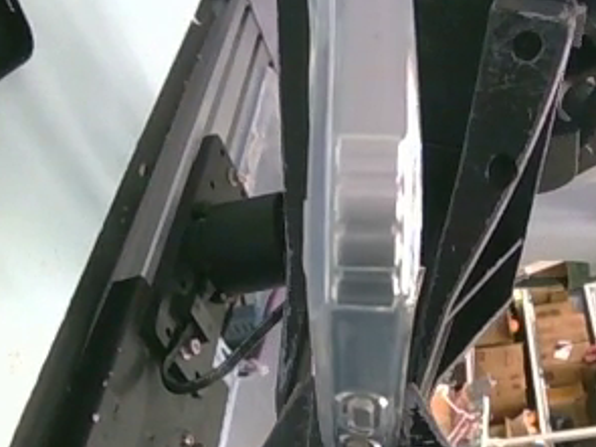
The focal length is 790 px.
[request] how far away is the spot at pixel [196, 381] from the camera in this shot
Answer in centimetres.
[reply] 45.8cm
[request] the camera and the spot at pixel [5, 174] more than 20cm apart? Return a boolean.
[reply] True
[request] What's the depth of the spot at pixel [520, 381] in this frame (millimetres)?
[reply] 4586mm
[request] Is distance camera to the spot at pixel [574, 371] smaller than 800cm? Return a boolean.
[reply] True
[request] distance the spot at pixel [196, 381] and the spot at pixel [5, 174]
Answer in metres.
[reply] 0.160m
